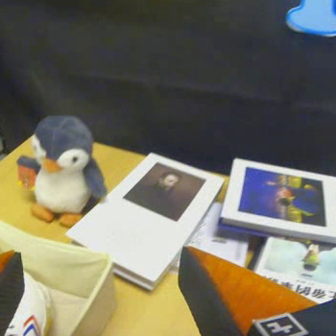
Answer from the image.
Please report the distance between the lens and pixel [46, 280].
approx. 41.6 cm
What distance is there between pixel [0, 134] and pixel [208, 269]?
approx. 113.8 cm
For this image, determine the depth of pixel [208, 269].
approx. 13.5 cm
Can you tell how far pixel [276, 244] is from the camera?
approx. 47.6 cm
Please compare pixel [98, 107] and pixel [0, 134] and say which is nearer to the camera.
pixel [98, 107]
